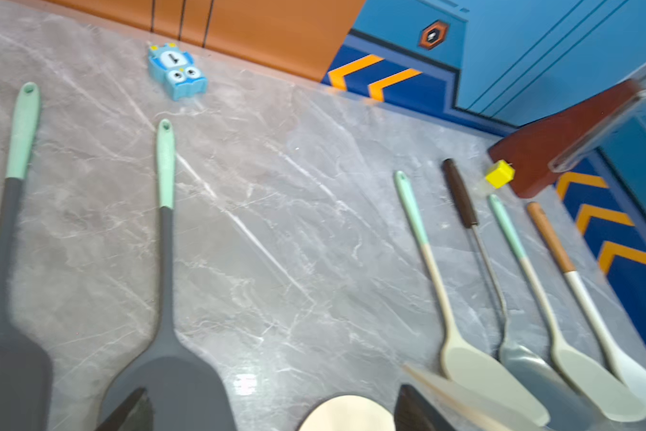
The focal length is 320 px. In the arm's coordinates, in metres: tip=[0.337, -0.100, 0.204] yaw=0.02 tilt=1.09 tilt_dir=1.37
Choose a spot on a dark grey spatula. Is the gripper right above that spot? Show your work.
Dark grey spatula: pixel (184, 412)
Where the gripper would land: (185, 427)
Error right in the image ≈ -0.001 m
Error up in the image ≈ 0.009 m
Image right, in the arm's axes = (cos(yaw), sin(yaw)) = (cos(0.02), sin(0.02)) = (1.000, 0.020)
Image up, in the arm's axes = (-sin(yaw), cos(yaw)) = (-0.020, 1.000)
Move = error right × image right + error up × image up = -0.001 × (1.000, 0.020) + 0.009 × (-0.020, 1.000) = (-0.001, 0.009) m
Goal = tip + move = (0.337, -0.100) + (-0.001, 0.009) = (0.336, -0.091) m
Length of the move = √((-0.001)² + 0.009²) = 0.009 m
Lined up (within 0.02 m)? 0.009 < 0.02, so yes
